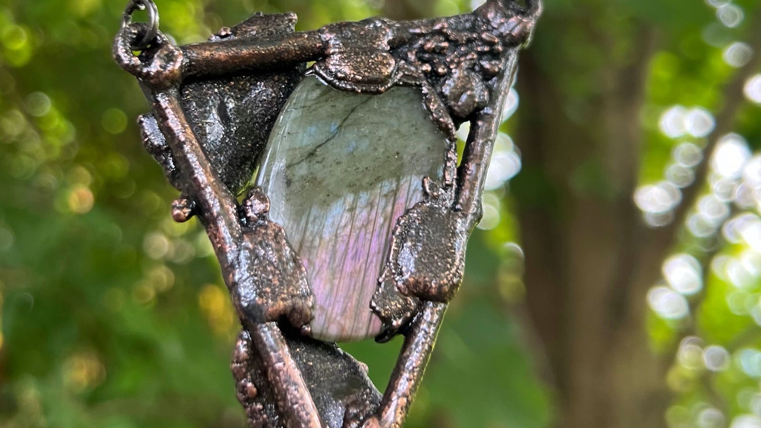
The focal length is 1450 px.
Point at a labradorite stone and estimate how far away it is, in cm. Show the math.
Position in the image: (346, 191)
Endpoints: (330, 340), (358, 93)
Size in the image = √((358 − 330)² + (340 − 93)²) = 249 px
True size ≈ 3.3 cm
Distance = focal length × true size ÷ size in the image = 1450 × 3.3 ÷ 249 = 19.2 cm
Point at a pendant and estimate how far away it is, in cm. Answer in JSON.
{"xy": [334, 204], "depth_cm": 19.2}
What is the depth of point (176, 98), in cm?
18.6
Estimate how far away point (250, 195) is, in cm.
18.8
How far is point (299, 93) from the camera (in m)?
0.195
